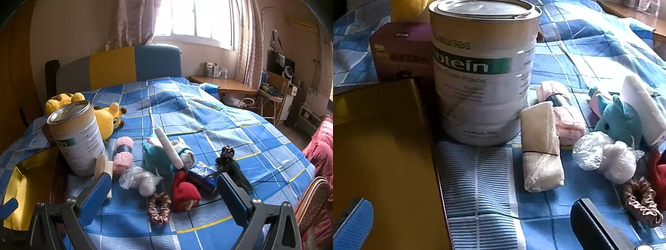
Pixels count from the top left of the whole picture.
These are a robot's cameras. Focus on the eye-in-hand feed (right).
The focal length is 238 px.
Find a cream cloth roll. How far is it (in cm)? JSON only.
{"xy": [541, 157], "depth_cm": 25.5}
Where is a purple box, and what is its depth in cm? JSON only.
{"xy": [400, 52], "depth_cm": 30.5}
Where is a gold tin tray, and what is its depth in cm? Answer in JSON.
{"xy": [338, 180], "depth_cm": 26.2}
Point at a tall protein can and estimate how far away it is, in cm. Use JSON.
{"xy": [485, 68], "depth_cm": 23.2}
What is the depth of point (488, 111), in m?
0.270
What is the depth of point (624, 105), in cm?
26.6
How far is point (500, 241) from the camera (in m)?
0.200
